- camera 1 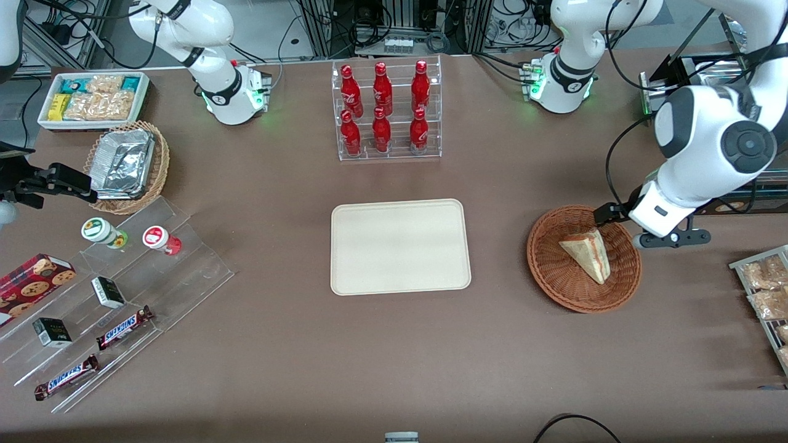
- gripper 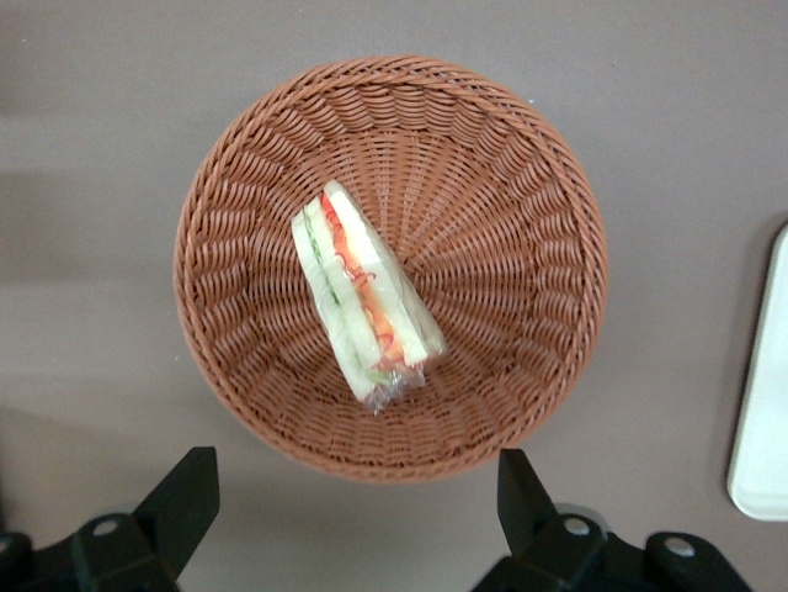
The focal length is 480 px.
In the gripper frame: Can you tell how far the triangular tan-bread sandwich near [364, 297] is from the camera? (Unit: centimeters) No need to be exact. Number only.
28
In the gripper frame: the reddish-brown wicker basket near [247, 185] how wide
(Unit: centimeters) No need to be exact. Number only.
29
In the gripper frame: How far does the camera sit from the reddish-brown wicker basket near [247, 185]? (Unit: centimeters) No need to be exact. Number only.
33
